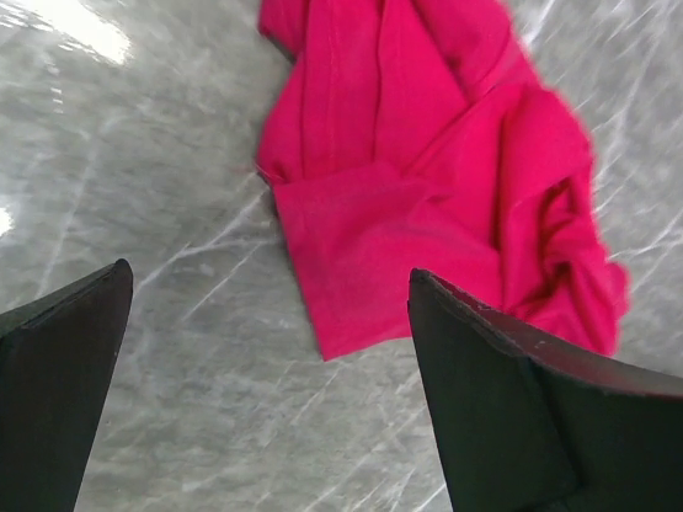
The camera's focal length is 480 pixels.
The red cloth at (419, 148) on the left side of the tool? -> no
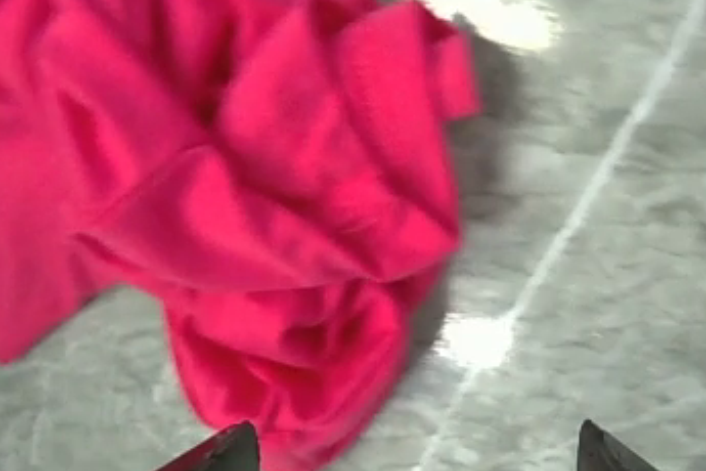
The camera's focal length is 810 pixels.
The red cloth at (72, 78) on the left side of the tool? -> yes
